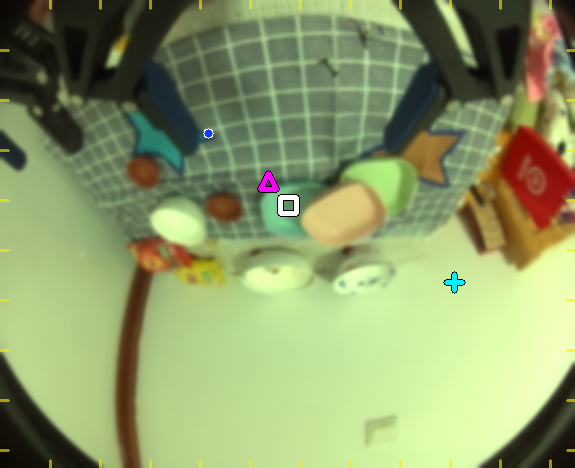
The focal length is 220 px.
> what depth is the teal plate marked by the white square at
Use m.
0.437 metres
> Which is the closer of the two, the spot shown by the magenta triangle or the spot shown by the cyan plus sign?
the spot shown by the magenta triangle
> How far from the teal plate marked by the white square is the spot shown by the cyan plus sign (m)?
0.621 metres
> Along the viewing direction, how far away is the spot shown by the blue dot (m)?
0.306 metres
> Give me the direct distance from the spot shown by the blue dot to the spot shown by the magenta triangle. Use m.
0.136 metres
